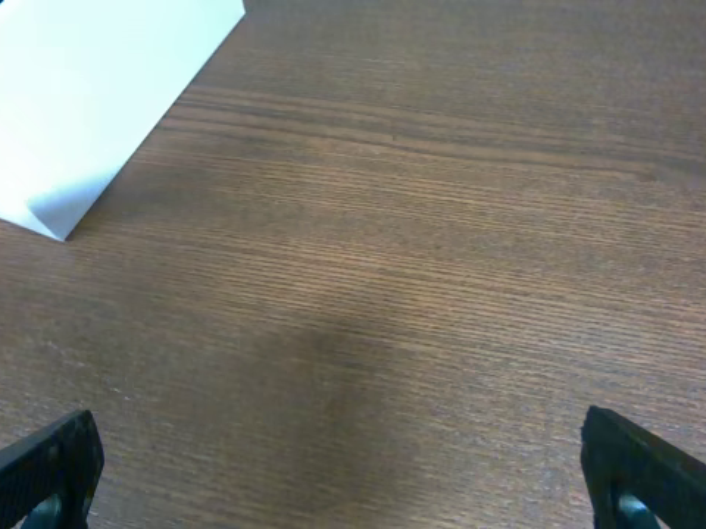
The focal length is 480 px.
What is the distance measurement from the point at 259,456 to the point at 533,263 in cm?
13.8

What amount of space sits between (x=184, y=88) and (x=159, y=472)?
0.678 feet

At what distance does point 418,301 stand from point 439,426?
51 mm

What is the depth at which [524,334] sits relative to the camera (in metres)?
0.195

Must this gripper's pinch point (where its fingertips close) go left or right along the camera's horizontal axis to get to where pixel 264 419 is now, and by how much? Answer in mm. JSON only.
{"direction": "left", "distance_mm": 29}

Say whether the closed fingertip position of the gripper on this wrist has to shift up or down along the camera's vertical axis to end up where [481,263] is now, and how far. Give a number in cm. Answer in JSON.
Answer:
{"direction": "up", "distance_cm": 3.5}

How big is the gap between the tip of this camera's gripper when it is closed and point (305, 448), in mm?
87

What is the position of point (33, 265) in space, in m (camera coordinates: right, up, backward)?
(-0.150, 0.000, -0.216)

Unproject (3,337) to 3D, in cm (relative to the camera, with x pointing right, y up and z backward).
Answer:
(-15.1, -3.2, -19.8)

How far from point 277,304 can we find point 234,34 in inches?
7.60

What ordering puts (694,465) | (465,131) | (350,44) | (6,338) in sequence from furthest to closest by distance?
(350,44) → (465,131) → (6,338) → (694,465)

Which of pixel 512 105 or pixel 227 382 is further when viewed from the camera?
pixel 512 105

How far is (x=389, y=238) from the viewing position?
219mm

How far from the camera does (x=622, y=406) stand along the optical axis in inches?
7.13

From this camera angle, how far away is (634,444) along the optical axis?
3.18 inches

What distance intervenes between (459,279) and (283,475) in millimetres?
106

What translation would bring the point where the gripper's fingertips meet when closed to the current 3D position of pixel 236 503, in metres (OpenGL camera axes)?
(-0.036, -0.050, -0.071)

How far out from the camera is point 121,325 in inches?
7.88

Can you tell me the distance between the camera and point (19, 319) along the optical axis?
0.202m

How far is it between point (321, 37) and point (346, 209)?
133mm

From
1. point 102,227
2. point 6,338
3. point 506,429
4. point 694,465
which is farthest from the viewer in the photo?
point 102,227

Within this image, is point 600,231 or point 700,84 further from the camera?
point 700,84

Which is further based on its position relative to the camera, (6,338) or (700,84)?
(700,84)

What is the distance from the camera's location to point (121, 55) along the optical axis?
215mm

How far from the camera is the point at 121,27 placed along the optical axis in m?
0.209

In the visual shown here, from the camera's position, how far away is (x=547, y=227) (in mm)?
221

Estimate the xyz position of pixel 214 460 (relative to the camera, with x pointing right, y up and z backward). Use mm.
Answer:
(-51, -72, -173)
